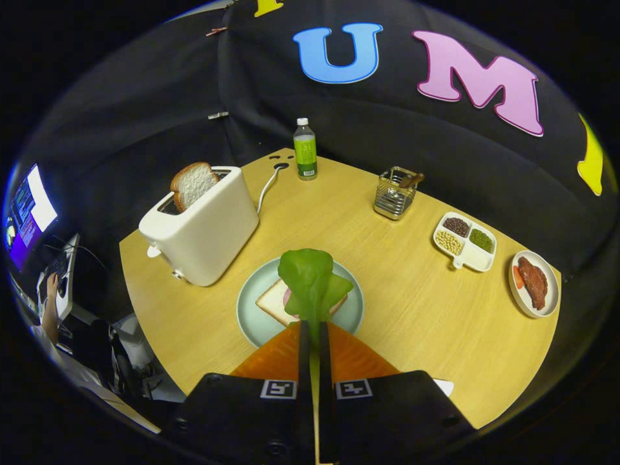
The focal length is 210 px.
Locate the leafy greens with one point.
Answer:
(310, 283)

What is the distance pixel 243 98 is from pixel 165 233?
2.982 ft

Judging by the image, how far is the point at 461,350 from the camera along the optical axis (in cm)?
22.0

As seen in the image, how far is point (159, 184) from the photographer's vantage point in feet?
2.587

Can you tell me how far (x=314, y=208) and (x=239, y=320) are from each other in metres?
0.363

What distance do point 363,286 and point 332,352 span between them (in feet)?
0.888

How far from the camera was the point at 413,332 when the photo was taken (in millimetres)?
271

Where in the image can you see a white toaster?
[201,232]

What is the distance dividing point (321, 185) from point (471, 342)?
1.925 feet

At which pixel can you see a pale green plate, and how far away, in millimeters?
(350, 314), 300 millimeters

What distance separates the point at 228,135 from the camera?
0.947 m

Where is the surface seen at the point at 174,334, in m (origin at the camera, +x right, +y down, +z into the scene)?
(-0.256, 0.212, 0.290)

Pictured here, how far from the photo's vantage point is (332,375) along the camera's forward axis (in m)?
0.075

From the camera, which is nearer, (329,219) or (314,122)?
(329,219)

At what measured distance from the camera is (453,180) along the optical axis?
19.21 inches

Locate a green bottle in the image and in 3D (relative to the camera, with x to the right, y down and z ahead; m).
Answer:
[305, 150], at (-0.015, -0.266, 0.555)

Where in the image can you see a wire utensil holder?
[395, 192]

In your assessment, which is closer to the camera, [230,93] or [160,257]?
[160,257]

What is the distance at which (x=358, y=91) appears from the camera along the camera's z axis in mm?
492

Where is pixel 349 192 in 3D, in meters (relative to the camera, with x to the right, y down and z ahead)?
(0.112, -0.132, 0.585)

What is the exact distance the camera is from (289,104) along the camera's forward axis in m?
0.691

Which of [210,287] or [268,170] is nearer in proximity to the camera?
[210,287]
